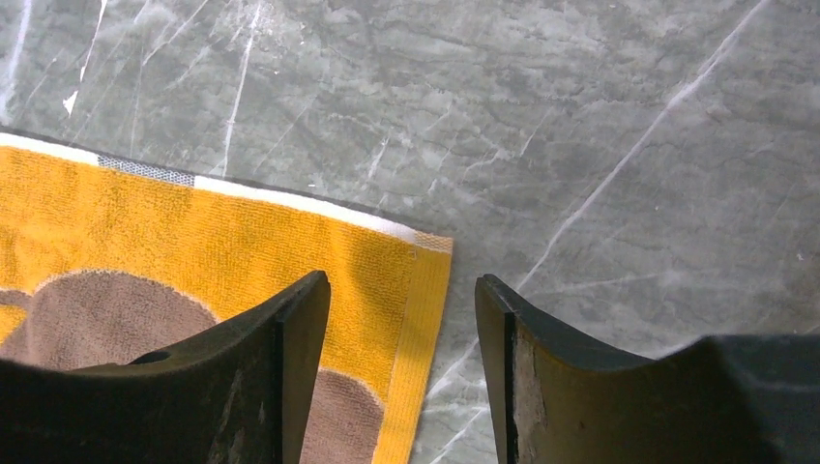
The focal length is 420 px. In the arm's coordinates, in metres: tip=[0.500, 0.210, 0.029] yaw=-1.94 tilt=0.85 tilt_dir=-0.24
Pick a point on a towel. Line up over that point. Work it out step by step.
Towel: pixel (149, 248)
Spot straight below the gripper: (410, 275)
Error right in the picture ≈ -0.116 m
Error up in the picture ≈ 0.009 m
Picture right, in the arm's axes = (cos(yaw), sin(yaw)) = (cos(-1.94), sin(-1.94)) = (-0.361, -0.933)
Picture up, in the arm's axes = (-sin(yaw), cos(yaw)) = (0.933, -0.361)
Move = error right × picture right + error up × picture up = -0.116 × (-0.361, -0.933) + 0.009 × (0.933, -0.361) = (0.050, 0.105) m
New position = tip + move = (0.500, 0.210) + (0.050, 0.105) = (0.550, 0.315) m
Distance to move = √(0.050² + 0.105²) = 0.116 m
Already lined up (within 0.02 m)? 0.116 ≥ 0.02, so no
